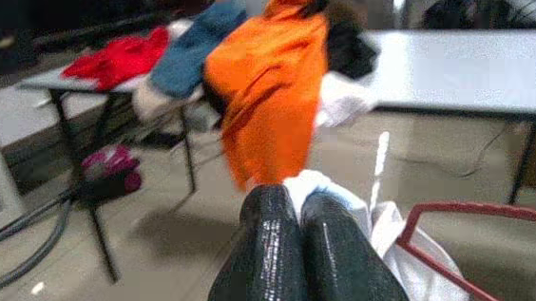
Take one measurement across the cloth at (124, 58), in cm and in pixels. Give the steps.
True span: about 23.5 cm
Edges: (84, 77), (168, 38)
Span in pixels = sqrt((168 - 84)^2 + (77 - 38)^2) = 93 px
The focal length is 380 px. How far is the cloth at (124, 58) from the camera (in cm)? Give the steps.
Depth = focal length * true span / span in pixels = 380 * 23.5 / 93 = 96.0 cm
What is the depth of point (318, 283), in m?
0.07
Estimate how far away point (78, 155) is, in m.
1.03
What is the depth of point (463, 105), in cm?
65.1
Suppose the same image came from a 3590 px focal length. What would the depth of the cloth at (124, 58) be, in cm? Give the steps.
Depth = focal length * true span / span in pixels = 3590 * 23.5 / 93 = 907.2 cm
